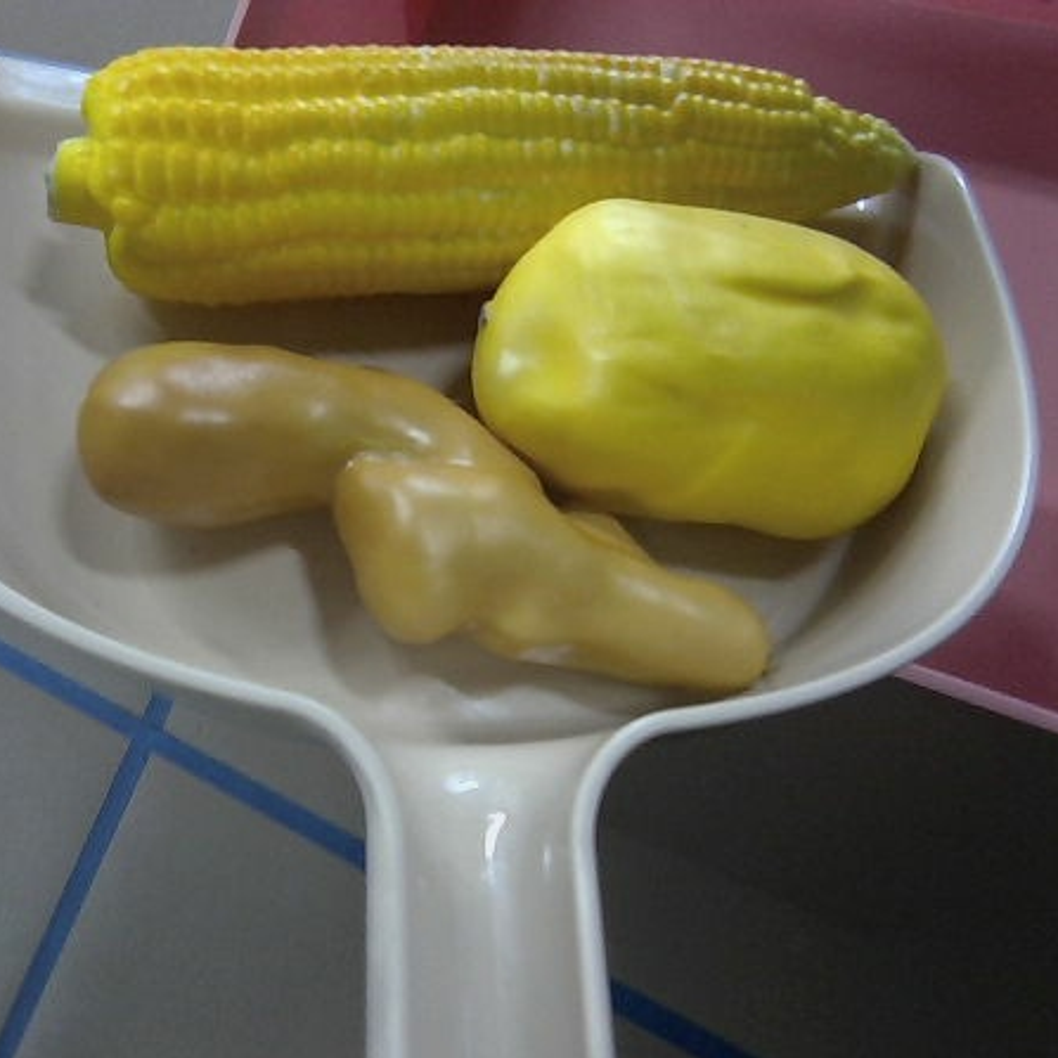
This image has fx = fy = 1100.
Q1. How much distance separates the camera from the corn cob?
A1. 0.217 metres.

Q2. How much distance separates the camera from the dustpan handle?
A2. 0.150 metres.

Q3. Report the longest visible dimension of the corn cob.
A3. 0.177 metres.

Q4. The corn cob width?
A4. 0.046 metres.

